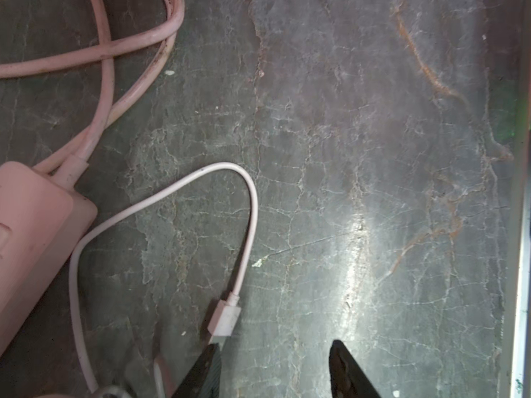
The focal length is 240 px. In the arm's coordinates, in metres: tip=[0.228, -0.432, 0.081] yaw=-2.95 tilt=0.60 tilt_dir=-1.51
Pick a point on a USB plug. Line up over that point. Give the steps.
USB plug: pixel (224, 318)
Spot straight below the gripper: (265, 310)
Offset right in the picture ~ -0.027 m
Offset up in the picture ~ -0.004 m
Picture right, in the arm's axes = (cos(yaw), sin(yaw)) = (cos(-2.95), sin(-2.95)) = (-0.982, -0.190)
Picture up, in the arm's axes = (-sin(yaw), cos(yaw)) = (0.190, -0.982)
Move = offset right * picture right + offset up * picture up = -0.027 * (-0.982, -0.190) + (-0.004) * (0.190, -0.982) = (0.026, 0.009) m
Goal = tip + move = (0.228, -0.432) + (0.026, 0.009) = (0.254, -0.423) m
Distance to move = sqrt(0.026**2 + 0.009**2) = 0.028 m
Lined up before moving (within 0.02 m)? 0.028 >= 0.02, so no
